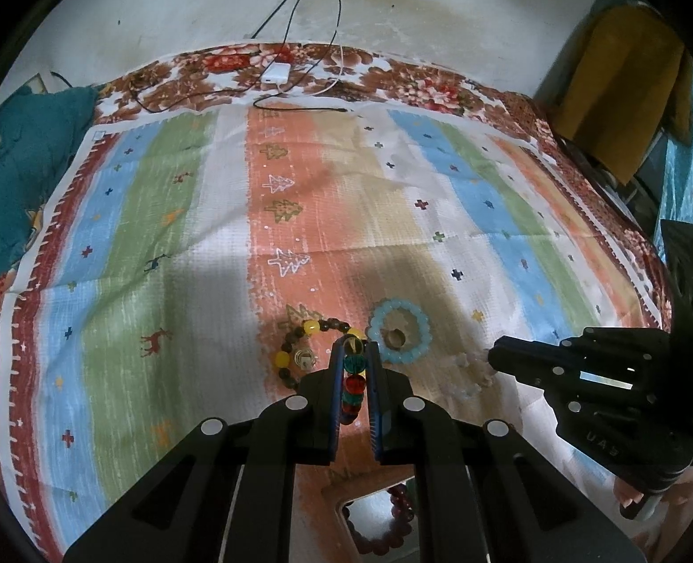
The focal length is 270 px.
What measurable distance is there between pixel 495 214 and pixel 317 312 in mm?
341

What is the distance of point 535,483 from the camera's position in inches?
1.61

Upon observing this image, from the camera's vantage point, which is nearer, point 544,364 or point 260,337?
point 544,364

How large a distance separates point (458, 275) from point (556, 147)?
100.8 cm

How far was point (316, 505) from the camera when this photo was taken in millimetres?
156

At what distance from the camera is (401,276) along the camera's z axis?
0.293 metres

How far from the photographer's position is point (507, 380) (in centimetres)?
23.6

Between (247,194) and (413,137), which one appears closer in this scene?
(247,194)

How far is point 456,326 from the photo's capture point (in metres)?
0.269

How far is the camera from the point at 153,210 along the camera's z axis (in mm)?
276

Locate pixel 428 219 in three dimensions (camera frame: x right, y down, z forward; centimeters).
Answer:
(11.0, -8.4, 35.1)

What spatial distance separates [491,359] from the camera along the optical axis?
0.148 metres

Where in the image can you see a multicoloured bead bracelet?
[355, 383]

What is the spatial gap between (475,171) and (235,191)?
0.446 metres

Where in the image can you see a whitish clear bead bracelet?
(471, 375)

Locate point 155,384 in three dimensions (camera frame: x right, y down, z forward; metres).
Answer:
(-0.164, 0.087, 0.179)

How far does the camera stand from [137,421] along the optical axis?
0.156 metres

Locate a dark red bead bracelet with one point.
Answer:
(393, 532)

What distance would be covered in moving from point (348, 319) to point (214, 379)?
13.4 centimetres

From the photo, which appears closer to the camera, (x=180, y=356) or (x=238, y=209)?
(x=180, y=356)
